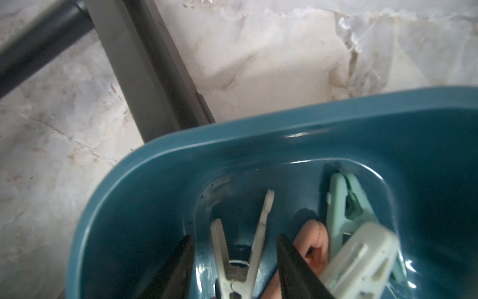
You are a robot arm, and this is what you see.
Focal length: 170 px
**Question:** How far does the camera sit from the white clothespin @ (255, 251) (centimetres)?
**Answer:** It's about 10.0cm away.

**Question:** What is the two-direction offset between the gripper axis and the white clothespin @ (255, 251) (centimetres)?
**Answer:** Needs 1.2cm to the right and 0.8cm down to point at the white clothespin @ (255, 251).

